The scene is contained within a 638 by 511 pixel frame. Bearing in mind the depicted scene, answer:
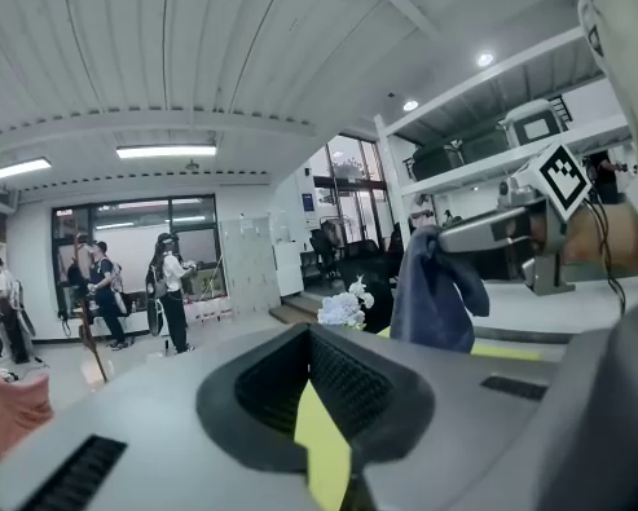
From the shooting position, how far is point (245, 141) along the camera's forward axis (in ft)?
8.425

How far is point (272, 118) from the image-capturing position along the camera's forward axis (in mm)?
2138

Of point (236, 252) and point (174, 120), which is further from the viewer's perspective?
point (236, 252)

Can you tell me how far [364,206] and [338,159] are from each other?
5.621 ft

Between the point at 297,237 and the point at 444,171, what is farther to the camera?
the point at 297,237

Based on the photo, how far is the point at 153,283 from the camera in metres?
1.927

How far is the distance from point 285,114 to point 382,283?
7.750 ft

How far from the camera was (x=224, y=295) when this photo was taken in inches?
142.22

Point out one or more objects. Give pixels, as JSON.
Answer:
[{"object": "cloth", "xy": [434, 300]}]

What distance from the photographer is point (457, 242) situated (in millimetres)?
194

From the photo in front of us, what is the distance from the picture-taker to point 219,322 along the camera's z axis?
326.9 centimetres

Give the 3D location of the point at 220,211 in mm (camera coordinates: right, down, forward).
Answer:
(-2001, -869, 3607)

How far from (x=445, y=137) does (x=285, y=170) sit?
3.024 m

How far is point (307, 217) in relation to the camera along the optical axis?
4.664 meters

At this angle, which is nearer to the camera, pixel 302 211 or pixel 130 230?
pixel 130 230

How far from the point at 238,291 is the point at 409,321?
3558mm

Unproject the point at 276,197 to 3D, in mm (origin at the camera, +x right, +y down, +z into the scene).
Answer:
(-968, -1322, 4235)

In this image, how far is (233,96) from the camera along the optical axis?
1.578m
